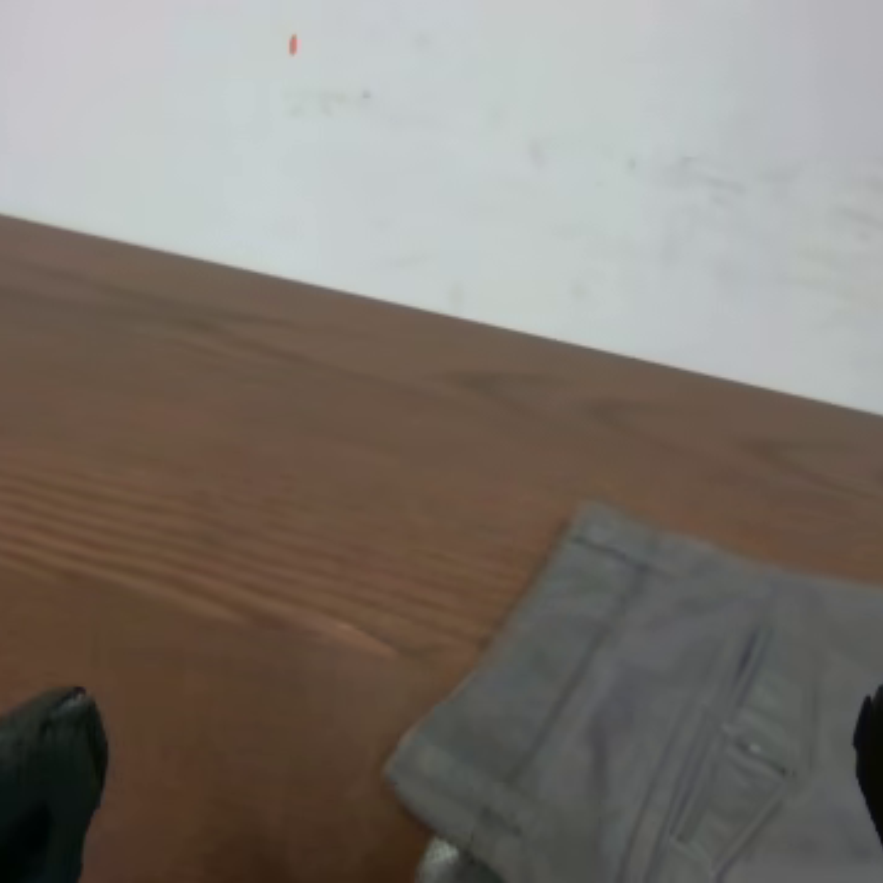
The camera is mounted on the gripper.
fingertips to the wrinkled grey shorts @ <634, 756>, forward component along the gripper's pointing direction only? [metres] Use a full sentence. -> In the pointing direction, the distance still to close between the jaws and the wrinkled grey shorts @ <634, 756> is 0.147 m.
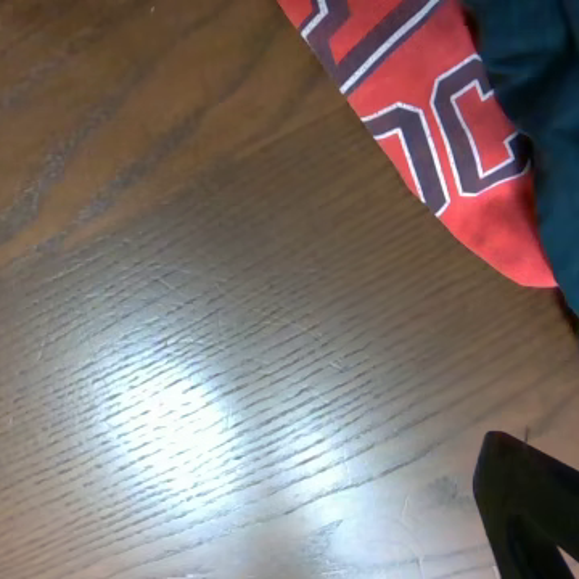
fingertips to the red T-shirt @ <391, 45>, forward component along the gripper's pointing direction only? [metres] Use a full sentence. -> In the pointing direction, the distance still to close between the jaws and the red T-shirt @ <391, 45> is 0.125 m.
